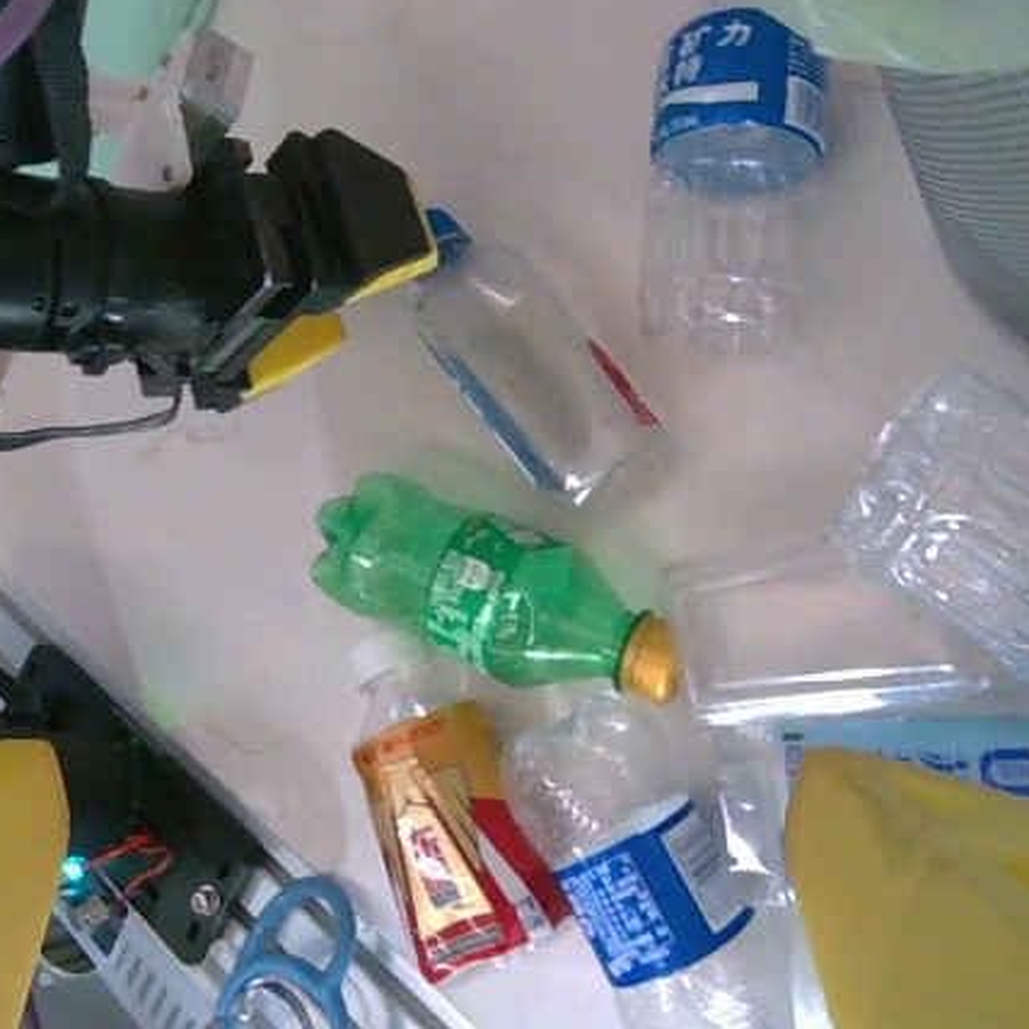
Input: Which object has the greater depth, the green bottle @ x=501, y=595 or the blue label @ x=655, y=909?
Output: The green bottle.
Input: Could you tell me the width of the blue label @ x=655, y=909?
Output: About 5.2 cm.
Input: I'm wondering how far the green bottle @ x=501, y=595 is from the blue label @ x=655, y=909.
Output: About 11.5 cm.
